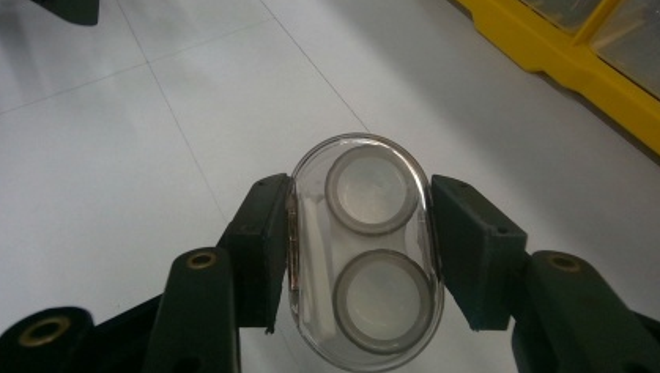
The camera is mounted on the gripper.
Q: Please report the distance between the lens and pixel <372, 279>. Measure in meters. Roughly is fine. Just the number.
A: 0.08
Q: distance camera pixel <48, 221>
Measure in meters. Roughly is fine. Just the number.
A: 0.17
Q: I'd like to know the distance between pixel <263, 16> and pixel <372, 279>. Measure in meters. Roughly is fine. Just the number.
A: 0.23
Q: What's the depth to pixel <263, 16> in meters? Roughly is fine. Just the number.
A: 0.24
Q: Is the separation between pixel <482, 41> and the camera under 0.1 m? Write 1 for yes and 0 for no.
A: 0
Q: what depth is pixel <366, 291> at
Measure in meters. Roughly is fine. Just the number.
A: 0.08
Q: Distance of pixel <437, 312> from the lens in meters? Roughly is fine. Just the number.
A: 0.08
